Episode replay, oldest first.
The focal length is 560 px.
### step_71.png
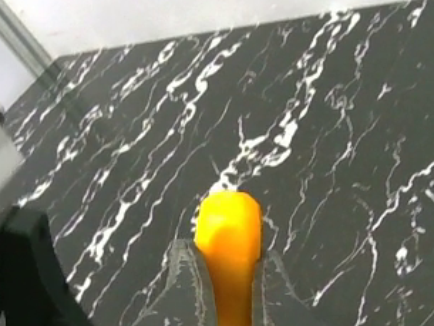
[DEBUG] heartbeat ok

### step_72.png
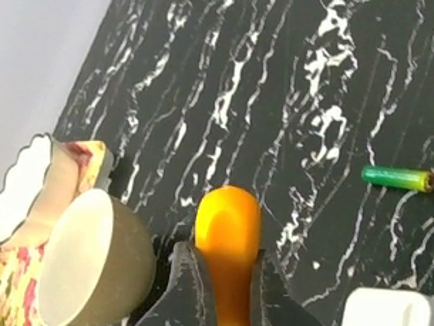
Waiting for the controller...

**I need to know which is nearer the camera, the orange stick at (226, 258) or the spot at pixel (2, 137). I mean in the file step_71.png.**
The orange stick at (226, 258)

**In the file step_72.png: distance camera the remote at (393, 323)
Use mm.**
Approximately 255 millimeters

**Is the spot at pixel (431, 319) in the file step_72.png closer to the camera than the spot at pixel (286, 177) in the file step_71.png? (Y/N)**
Y

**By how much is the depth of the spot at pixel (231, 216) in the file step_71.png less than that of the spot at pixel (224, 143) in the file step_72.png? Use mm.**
330 millimeters

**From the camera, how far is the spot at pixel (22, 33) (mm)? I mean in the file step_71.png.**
Approximately 877 millimeters

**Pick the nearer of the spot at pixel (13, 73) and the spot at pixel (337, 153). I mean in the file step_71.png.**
The spot at pixel (337, 153)

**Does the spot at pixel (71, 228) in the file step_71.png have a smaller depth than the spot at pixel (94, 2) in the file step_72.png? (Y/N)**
Y

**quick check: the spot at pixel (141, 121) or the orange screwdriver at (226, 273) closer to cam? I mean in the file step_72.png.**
The orange screwdriver at (226, 273)

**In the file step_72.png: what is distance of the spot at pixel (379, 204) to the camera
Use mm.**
Approximately 310 millimeters

